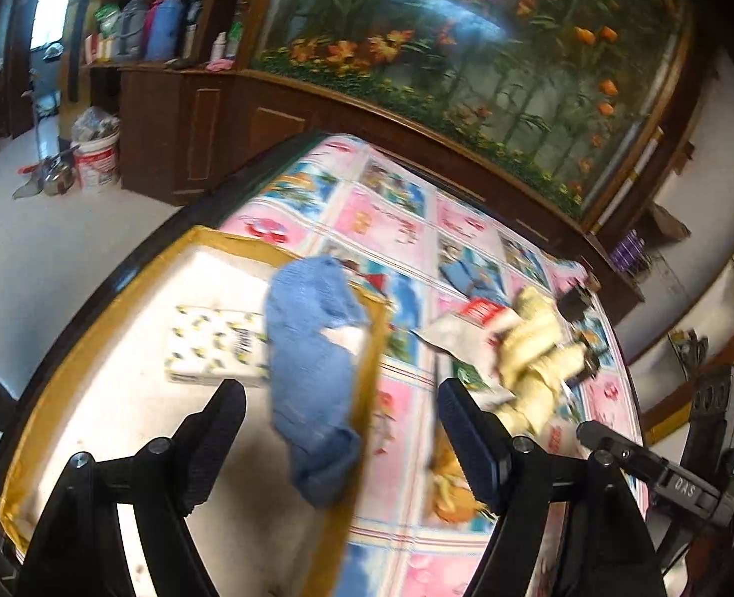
(1) The spot at (353, 98) is further than the tissue pack at (216, 345) by how much?
Solution: Approximately 88 cm
(2) Which object, the spot at (517, 387) or the yellow-rimmed box at (366, 372), has more distance to the camera?
Solution: The spot at (517, 387)
(3) distance from camera to the blue towel at (314, 352)?
Solution: Approximately 19 cm
(4) Which is farther out, the spot at (199, 463) or the spot at (370, 96)?
Solution: The spot at (370, 96)
(5) Can you tell if the spot at (525, 378) is closer to the camera than the spot at (79, 243)? Write 1 for yes and 0 for no.
Solution: 1
(6) Depth to the spot at (138, 101), please.
Solution: Approximately 91 cm
